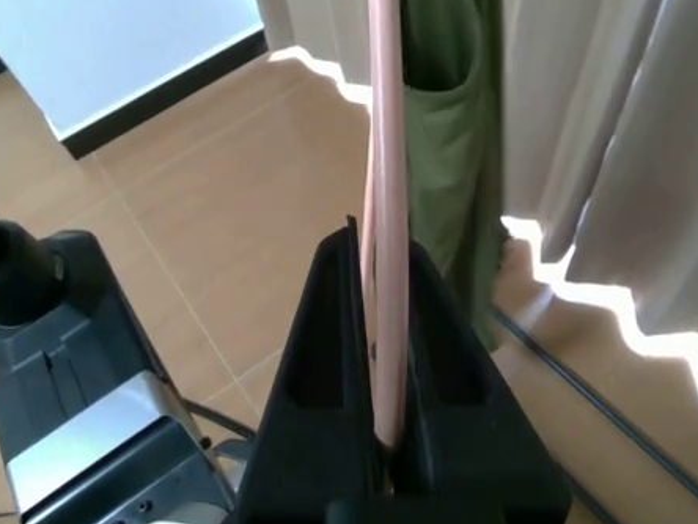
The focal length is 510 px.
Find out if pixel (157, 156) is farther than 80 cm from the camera yes
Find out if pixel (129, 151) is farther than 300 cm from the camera no
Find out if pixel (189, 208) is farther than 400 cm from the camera no
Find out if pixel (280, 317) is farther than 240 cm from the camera no
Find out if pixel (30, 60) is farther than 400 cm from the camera no
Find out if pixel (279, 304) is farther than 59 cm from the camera yes
